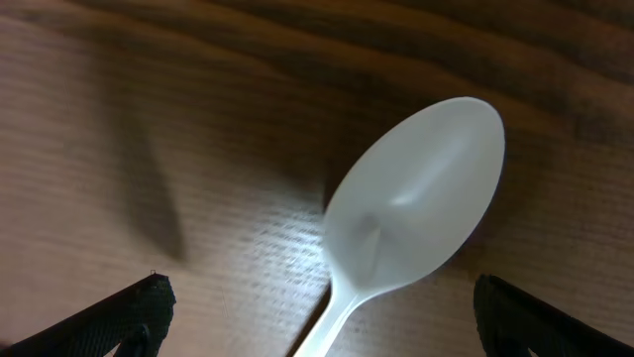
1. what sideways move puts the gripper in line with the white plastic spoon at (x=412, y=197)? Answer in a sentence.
Centering the tool tip on the white plastic spoon calls for a sideways translation of 0.026 m to the right.
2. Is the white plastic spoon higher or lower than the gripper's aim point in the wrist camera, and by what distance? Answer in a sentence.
The up/down offset of the white plastic spoon from the tool axis, in the tool frame, is 0.030 m up.
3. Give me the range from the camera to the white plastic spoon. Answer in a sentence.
The distance between the lens and the white plastic spoon is 0.086 m.
